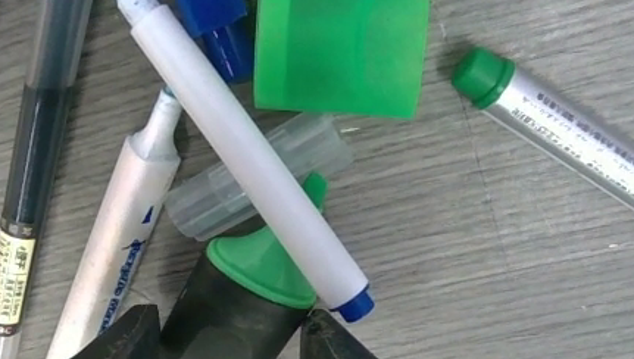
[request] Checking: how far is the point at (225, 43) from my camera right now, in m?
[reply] around 0.123 m
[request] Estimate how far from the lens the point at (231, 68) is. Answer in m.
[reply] around 0.125 m
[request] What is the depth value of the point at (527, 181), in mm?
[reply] around 144 mm
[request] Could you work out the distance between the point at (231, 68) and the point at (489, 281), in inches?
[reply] around 3.0 in
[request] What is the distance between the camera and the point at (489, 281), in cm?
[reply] around 15.2 cm
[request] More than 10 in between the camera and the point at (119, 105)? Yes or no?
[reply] no
